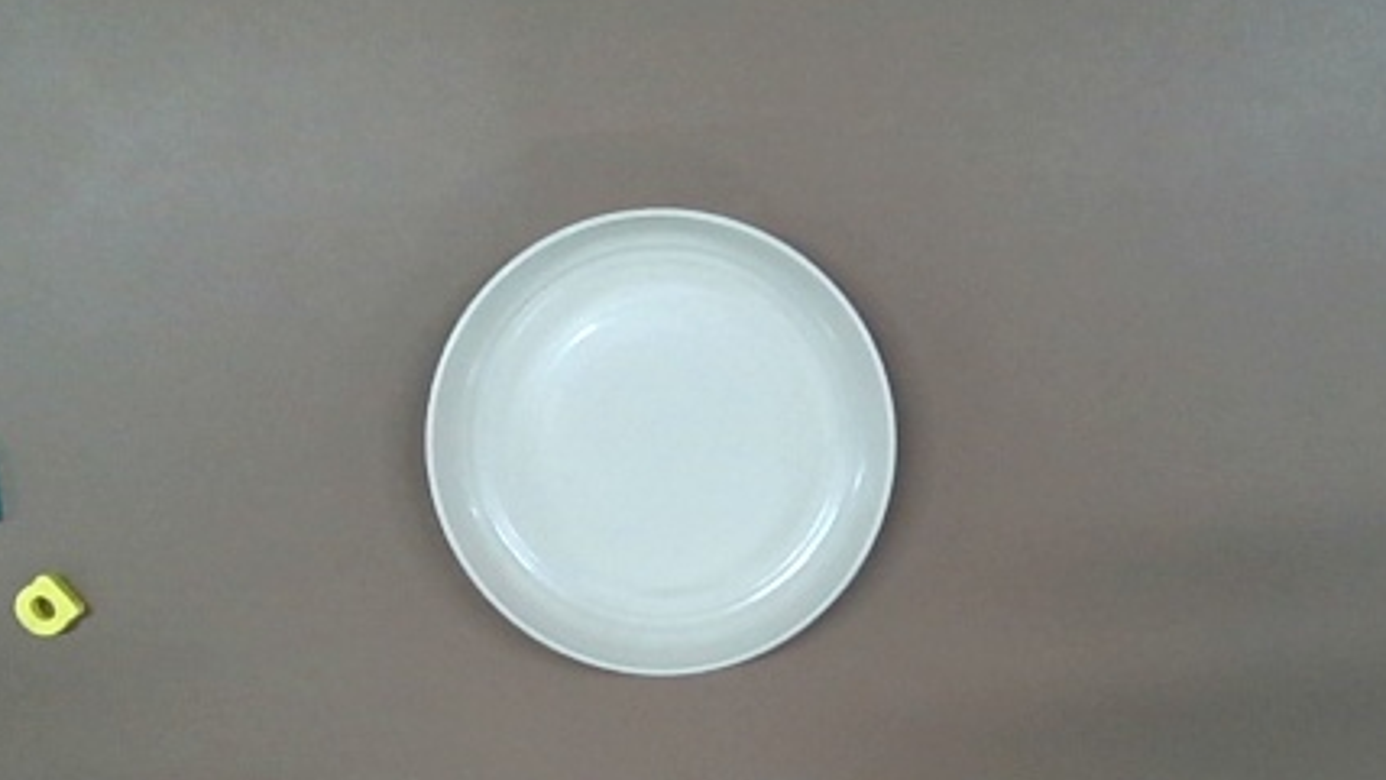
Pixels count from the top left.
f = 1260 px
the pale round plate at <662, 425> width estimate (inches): 7.8
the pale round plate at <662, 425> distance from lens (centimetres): 55.1
